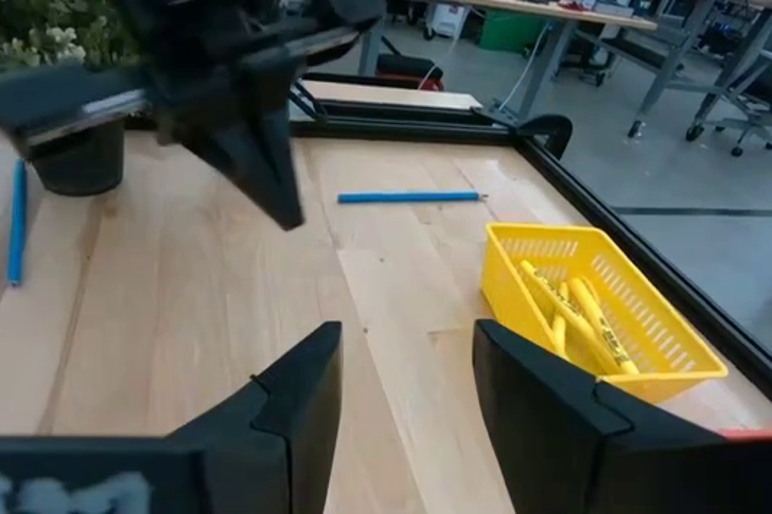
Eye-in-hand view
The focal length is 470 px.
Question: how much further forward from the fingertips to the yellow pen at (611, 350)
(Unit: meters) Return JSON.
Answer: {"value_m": 0.183}

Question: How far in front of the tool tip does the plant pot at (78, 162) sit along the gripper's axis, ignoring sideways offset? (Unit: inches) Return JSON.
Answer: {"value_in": 10.8}

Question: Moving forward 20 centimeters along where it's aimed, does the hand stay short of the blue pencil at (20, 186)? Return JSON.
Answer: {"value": true}

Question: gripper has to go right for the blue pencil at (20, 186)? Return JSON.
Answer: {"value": false}

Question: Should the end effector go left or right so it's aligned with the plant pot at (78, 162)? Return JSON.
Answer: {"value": "left"}

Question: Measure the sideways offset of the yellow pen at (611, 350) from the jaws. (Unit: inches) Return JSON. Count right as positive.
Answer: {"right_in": 6.4}

